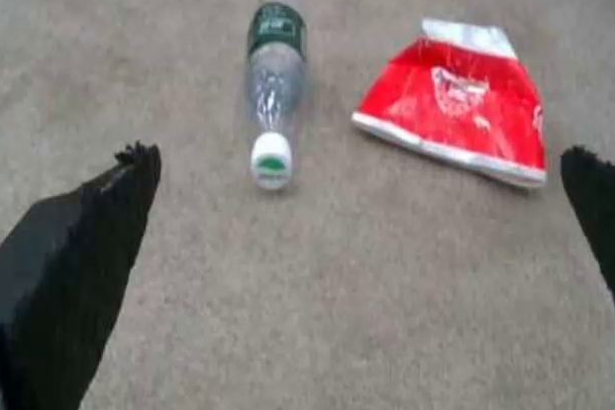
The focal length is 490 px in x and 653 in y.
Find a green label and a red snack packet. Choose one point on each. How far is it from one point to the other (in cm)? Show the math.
Green label: pixel (279, 23), depth: about 43.3 cm
Red snack packet: pixel (453, 99), depth: about 41.8 cm
Gap across the image: about 15.8 cm
Depth gap = 43.3 - 41.8 = 1.5 cm
Distance = sqrt(gap across the image^2 + depth gap^2) = sqrt(15.8^2 + 1.5^2) = 15.9 cm
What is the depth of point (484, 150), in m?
0.40
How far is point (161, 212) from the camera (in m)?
0.37
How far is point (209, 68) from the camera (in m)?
0.51
